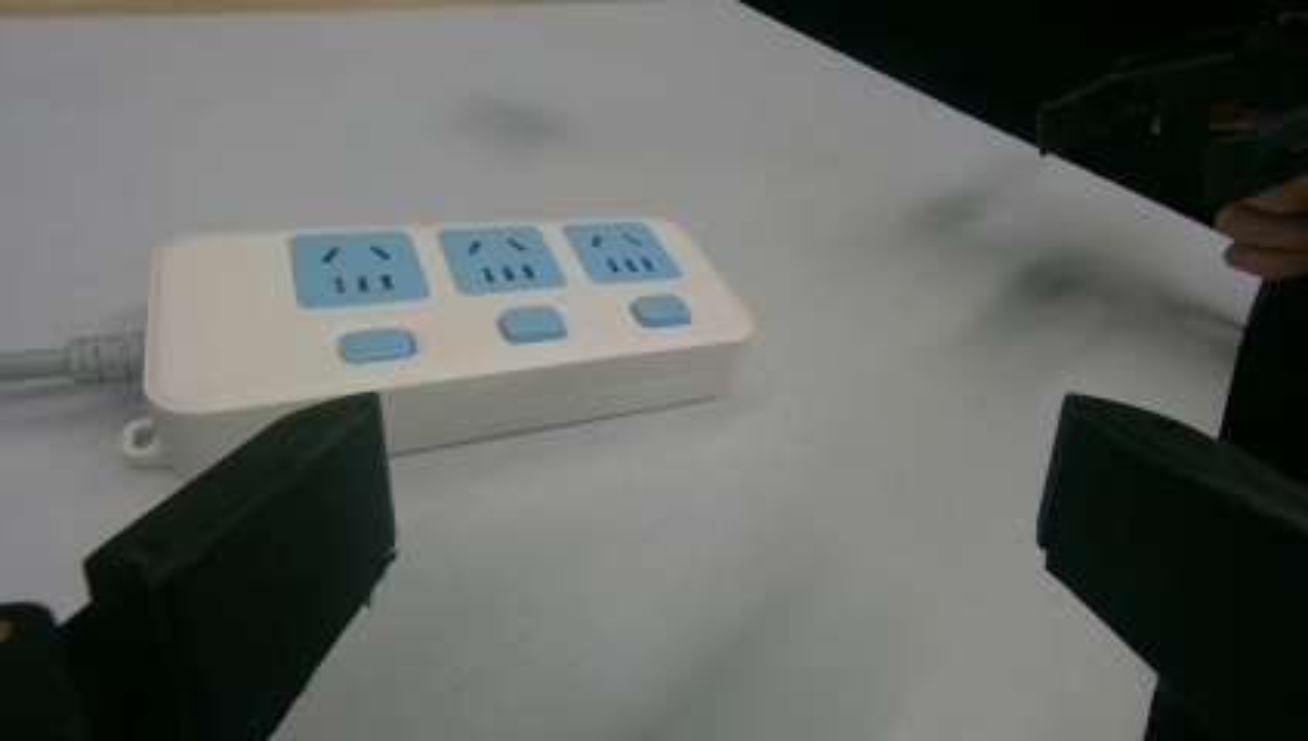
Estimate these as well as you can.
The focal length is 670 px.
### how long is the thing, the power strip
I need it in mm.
I'd say 163 millimeters.

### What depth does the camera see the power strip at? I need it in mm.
The power strip sits about 186 millimeters away.

